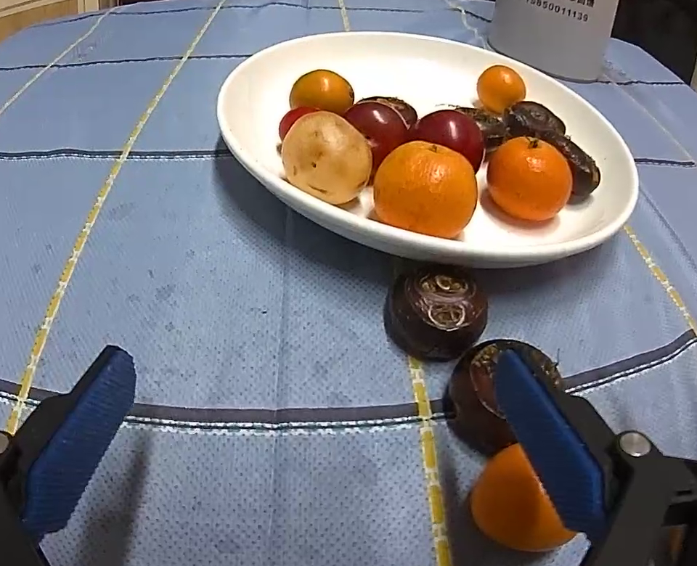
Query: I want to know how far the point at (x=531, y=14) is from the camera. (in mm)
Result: approximately 367 millimetres
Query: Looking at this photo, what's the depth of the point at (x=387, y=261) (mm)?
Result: approximately 206 millimetres
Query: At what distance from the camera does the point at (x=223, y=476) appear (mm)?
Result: approximately 137 millimetres
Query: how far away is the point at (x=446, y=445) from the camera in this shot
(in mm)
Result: approximately 152 millimetres
